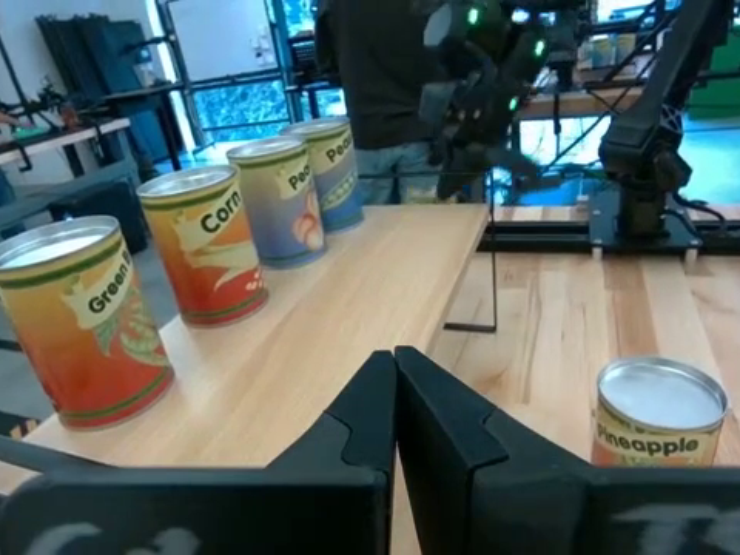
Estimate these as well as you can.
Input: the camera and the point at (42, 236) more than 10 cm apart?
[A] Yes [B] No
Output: A
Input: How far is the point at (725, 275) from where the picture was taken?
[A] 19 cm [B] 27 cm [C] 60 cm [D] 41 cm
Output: C
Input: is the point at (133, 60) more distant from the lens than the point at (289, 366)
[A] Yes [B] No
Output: A
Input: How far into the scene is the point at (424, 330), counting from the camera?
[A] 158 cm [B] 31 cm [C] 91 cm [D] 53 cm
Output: B
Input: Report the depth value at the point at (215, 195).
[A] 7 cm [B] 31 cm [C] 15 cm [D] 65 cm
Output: B
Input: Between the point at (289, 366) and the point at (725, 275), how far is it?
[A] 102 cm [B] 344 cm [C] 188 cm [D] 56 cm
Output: D
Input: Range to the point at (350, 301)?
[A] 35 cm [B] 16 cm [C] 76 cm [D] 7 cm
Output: A
